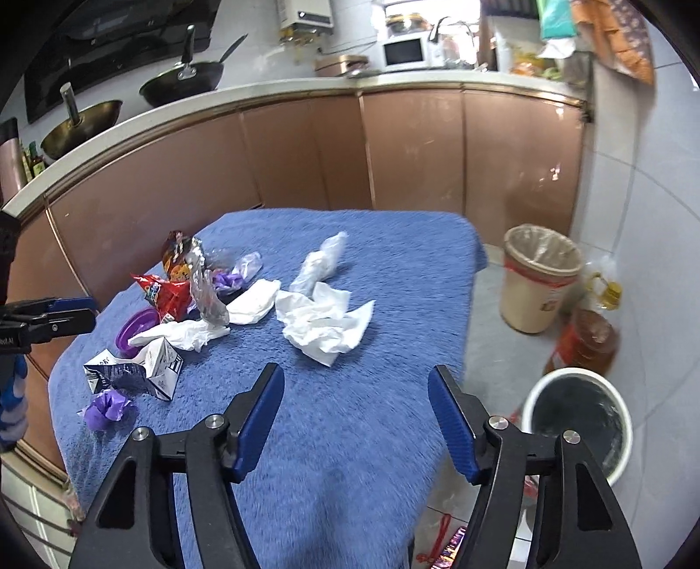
Compare the beige bin @ (x=540, y=280) with the big tissue @ (x=324, y=324): which one is closer to the camera? The big tissue
Compare the surface at (x=328, y=488) with the surface at (x=274, y=113): which one is closer to the camera? The surface at (x=328, y=488)
Compare the surface at (x=384, y=172) with the surface at (x=477, y=127): which one is closer to the camera? The surface at (x=477, y=127)
Compare the surface at (x=398, y=370) with the surface at (x=471, y=490): which one is closer to the camera? The surface at (x=398, y=370)
Where along the depth axis is the surface at (x=443, y=105), counting from the camera? 78.6cm
What distance is there between the surface at (x=471, y=490) and the surface at (x=477, y=127)? 111.8cm
